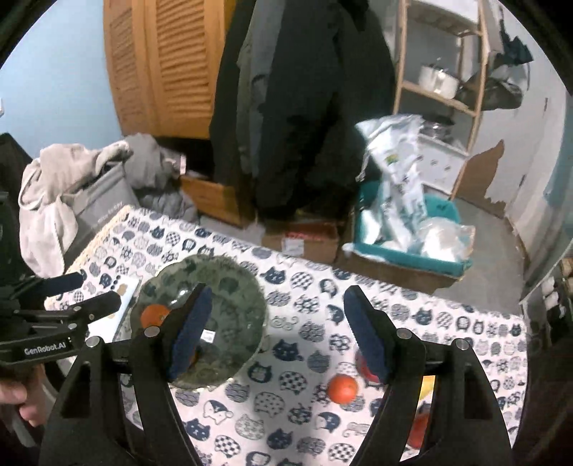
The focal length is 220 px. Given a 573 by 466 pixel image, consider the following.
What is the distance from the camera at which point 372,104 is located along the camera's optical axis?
1.553ft

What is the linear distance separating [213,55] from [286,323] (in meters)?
0.735

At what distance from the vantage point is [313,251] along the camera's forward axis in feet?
2.530

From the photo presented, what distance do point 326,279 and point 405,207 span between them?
0.984 ft

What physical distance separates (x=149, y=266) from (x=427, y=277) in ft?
2.284

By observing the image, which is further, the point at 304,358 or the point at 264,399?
the point at 304,358

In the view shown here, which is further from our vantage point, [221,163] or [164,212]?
[164,212]

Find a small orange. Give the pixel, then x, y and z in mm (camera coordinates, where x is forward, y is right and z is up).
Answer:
(343, 389), at (236, 90, -214)

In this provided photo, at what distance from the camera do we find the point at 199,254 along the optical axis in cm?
44.3

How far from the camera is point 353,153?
0.527 meters

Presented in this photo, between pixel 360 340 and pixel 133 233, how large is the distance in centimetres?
57.0

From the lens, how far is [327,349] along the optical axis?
0.998 feet

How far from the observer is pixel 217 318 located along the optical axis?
0.362 m

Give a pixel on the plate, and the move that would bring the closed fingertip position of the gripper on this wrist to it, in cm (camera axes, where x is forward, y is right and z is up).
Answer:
(229, 315), offset (23.5, -8.4, -11.1)

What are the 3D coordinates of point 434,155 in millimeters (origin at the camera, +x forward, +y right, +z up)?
(546, 505, 247)

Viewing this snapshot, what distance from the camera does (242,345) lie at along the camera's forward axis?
321 millimetres

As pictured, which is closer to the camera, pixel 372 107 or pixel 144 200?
pixel 372 107

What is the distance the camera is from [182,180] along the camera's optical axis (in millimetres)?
953

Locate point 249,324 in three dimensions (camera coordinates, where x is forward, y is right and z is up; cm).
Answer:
(34.7, -4.6, -15.4)
